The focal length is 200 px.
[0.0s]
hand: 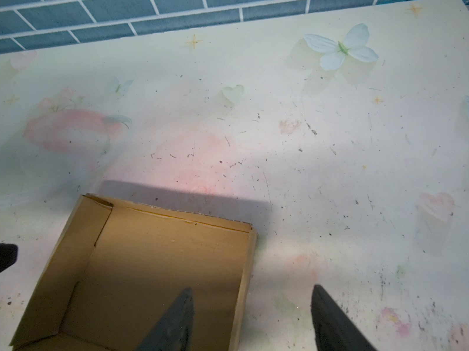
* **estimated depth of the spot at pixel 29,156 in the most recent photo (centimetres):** 33.1
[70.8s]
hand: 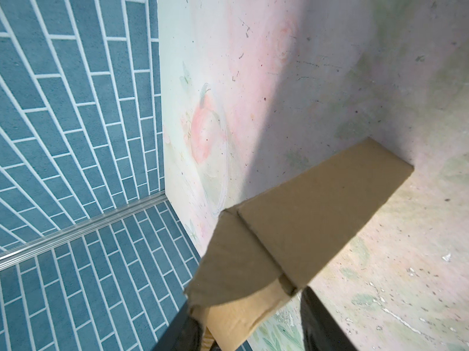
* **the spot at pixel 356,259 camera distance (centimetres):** 20.0
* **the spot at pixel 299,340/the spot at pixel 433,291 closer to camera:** spot at pixel 433,291
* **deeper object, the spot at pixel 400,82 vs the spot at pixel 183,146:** spot at pixel 183,146
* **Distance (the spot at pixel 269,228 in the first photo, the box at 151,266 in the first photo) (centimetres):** 14.4
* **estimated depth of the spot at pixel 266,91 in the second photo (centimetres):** 23.4
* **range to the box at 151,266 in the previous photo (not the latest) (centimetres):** 23.6
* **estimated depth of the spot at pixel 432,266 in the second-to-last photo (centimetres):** 18.8
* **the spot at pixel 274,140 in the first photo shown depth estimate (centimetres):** 27.3
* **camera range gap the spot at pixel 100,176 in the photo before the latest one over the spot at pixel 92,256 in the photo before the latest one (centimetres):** 4.3
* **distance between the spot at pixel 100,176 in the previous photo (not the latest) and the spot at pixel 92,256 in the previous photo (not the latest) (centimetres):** 10.1
